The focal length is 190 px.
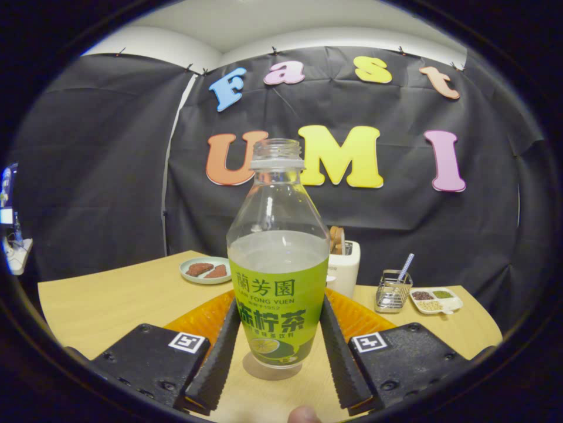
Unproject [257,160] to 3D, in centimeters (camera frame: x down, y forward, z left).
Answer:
(-3.4, 10.6, 1.4)

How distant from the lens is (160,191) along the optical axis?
35.87 inches

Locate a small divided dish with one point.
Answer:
[434,299]

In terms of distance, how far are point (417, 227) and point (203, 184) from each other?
93.3 centimetres

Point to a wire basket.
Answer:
[392, 290]

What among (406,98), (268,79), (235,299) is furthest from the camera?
(268,79)

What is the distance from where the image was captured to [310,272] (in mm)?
97

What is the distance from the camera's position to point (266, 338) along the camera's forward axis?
10.1 cm

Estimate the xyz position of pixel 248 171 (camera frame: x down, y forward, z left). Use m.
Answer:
(-0.195, 0.776, 0.140)

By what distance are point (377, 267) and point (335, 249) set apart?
0.28 m

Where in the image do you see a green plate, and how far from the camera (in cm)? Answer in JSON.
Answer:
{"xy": [206, 270], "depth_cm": 57.8}

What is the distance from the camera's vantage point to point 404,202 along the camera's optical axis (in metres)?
0.57

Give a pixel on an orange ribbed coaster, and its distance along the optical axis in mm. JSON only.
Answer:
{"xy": [198, 320], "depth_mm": 87}

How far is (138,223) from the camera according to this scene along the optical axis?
787mm

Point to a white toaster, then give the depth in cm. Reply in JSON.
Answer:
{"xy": [345, 270], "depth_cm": 36.6}

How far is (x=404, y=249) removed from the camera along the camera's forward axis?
57.3 centimetres

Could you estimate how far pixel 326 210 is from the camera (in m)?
0.68

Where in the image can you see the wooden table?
(106,306)

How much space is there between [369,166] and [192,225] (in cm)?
84.6

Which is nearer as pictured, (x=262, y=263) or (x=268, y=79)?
(x=262, y=263)

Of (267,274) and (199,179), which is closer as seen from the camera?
(267,274)

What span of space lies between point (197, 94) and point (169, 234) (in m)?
1.06

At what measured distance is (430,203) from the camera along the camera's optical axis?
1.735 ft
